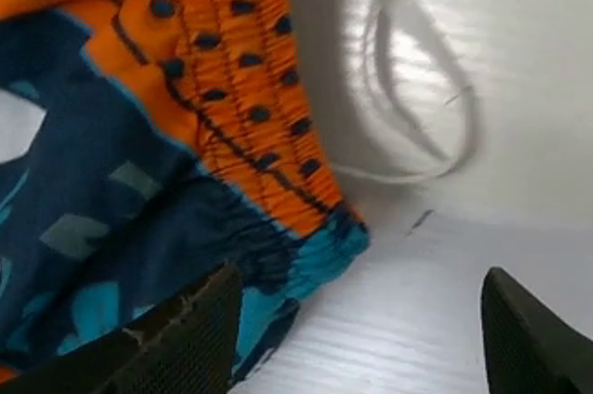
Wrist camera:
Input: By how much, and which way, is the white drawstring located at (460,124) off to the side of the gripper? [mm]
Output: right: 27
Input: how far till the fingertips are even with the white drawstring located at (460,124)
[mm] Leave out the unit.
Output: 61
